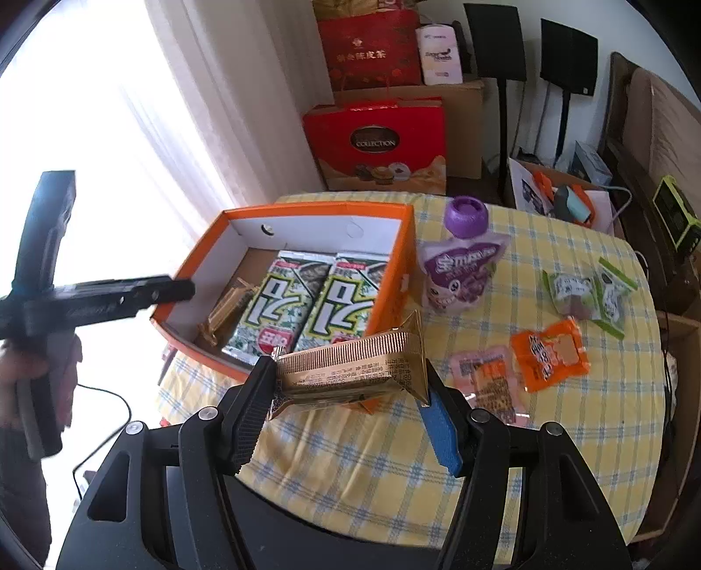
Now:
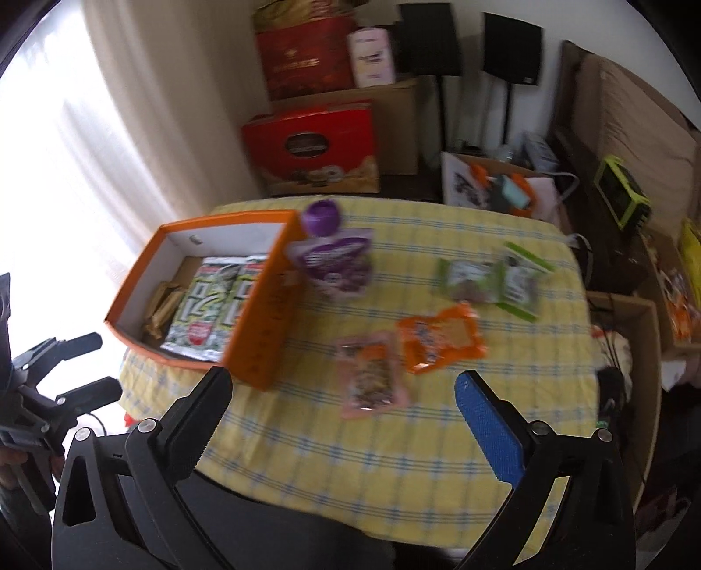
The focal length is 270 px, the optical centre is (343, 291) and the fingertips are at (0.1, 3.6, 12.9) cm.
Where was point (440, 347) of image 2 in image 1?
[553, 364]
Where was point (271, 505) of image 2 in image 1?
[377, 543]
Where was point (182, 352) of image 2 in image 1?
[250, 361]
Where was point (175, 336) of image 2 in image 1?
[241, 341]
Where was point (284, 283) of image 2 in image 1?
[401, 287]
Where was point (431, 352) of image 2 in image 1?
[546, 369]
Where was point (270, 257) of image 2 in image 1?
[393, 257]
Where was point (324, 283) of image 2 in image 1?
[447, 290]
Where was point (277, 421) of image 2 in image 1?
[383, 447]
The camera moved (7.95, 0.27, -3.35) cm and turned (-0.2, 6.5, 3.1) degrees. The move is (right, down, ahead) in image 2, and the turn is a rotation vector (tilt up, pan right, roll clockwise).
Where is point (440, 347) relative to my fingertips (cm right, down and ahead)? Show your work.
In image 1: (553, 364)
Lens distortion: too large to triangulate
Estimated depth ≈ 23.3 cm
Right of the camera ≈ 8.9 cm
Down from the camera ≈ 5.1 cm
From the fingertips = (right, down, depth) - fingertips = (8.9, 5.1, 23.3) - (0.1, 3.6, 12.9) = (8.8, 1.5, 10.4) cm
Between the fingers? no
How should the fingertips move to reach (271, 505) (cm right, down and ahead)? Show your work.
In image 1: (377, 543)
Lens distortion: too large to triangulate
Estimated depth ≈ 16.8 cm
Right of the camera ≈ -6.1 cm
Down from the camera ≈ 18.0 cm
From the fingertips = (right, down, depth) - fingertips = (-6.1, 18.0, 16.8) - (0.1, 3.6, 12.9) = (-6.2, 14.4, 3.9) cm
Between the fingers? no
